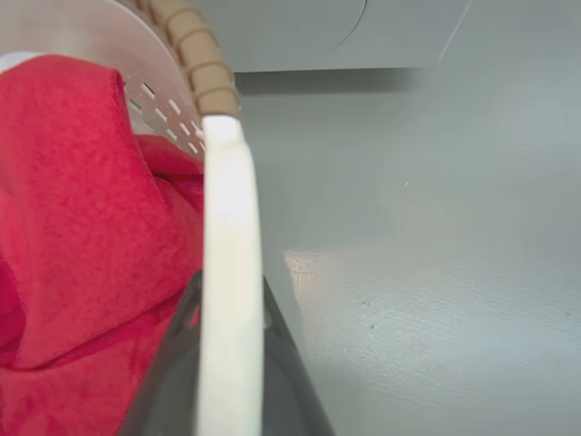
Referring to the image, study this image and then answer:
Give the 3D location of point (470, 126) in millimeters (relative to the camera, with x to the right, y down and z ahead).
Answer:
(133, -67, 314)

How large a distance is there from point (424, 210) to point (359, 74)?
4.81 inches

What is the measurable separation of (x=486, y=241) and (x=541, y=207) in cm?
4.5

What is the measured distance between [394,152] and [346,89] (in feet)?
0.213

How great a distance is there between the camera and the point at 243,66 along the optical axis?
0.947 feet

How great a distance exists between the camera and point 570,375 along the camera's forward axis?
258mm

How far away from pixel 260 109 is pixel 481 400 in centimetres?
27.0

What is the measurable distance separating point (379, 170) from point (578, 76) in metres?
0.163

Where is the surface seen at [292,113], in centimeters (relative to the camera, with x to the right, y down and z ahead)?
(0.0, -8.4, 32.4)

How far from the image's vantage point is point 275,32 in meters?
0.262

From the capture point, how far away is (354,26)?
0.258 metres

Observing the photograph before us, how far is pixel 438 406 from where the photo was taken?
254 millimetres

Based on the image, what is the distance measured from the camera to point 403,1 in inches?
9.47

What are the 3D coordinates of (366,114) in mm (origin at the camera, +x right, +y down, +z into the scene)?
(58, -80, 321)

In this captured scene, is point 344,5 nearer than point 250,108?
Yes

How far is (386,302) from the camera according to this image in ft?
0.911

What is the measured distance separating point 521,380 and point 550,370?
20 millimetres

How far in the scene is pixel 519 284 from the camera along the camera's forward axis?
10.94 inches

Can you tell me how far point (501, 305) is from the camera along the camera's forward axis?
27.4 cm
